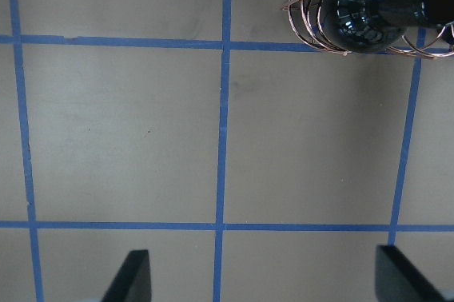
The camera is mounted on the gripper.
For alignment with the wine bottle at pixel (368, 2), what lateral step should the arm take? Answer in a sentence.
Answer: Lining my fingers up with the wine bottle at pixel (368, 2) takes a sideways move of 83 millimeters right.
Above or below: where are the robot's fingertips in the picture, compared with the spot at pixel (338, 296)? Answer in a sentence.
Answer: The robot's fingertips appear above the spot at pixel (338, 296) in the picture.
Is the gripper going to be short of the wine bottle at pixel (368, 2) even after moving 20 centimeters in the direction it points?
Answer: no
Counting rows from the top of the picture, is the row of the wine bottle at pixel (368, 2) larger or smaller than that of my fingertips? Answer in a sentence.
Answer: The row number is smaller for the wine bottle at pixel (368, 2).
